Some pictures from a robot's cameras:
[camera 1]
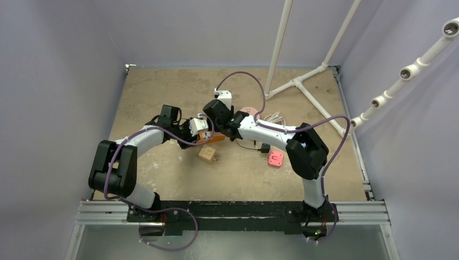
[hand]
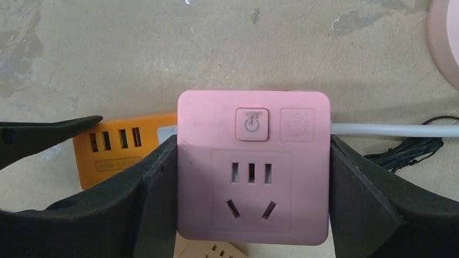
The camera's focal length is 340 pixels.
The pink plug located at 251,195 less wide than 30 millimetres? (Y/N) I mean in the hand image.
N
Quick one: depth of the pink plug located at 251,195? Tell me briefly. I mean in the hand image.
122 millimetres or so.
